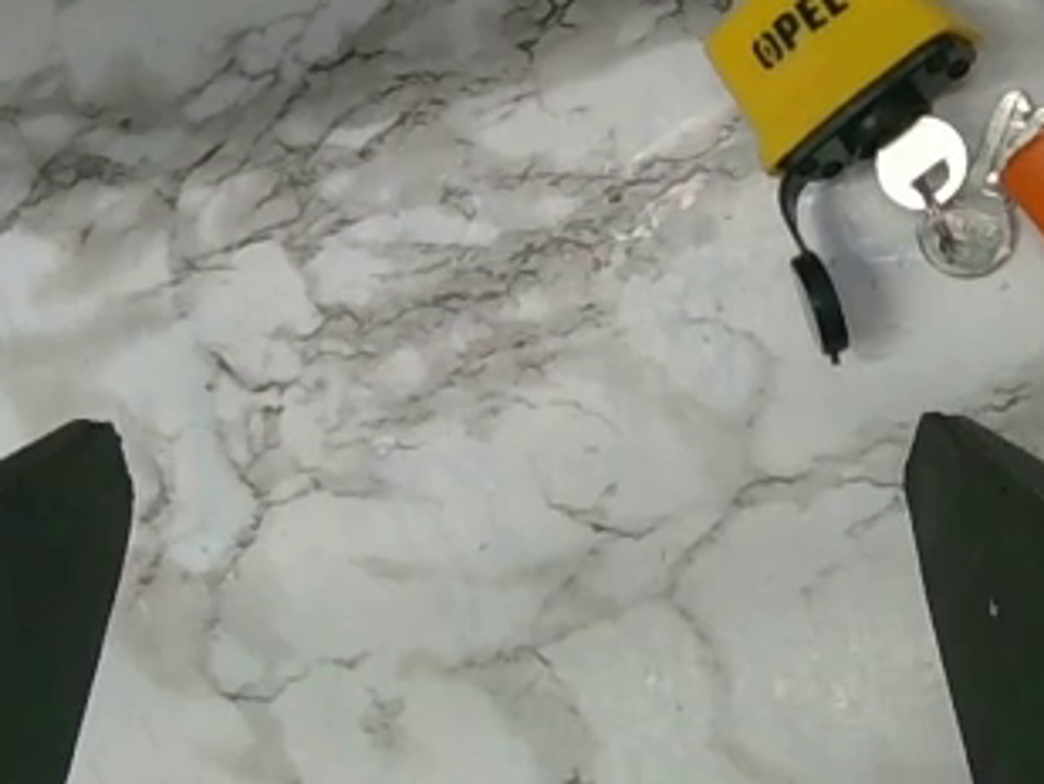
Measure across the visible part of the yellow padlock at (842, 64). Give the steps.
Actual size ~ 4.8 cm
Endpoints: (737, 106), (957, 19)
Size in the image = sqrt((957 - 737)**2 + (106 - 19)**2) = 237 px
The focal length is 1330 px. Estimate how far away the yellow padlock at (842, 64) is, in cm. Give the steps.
Distance from the camera = focal length * actual size / size in the image = 1330 * 4.8 / 237 = 26.9 cm
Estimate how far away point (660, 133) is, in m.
0.316
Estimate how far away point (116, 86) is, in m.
0.392
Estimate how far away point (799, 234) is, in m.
0.286
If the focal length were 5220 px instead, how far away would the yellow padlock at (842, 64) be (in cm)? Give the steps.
Distance from the camera = focal length * actual size / size in the image = 5220 * 4.8 / 237 = 105.7 cm
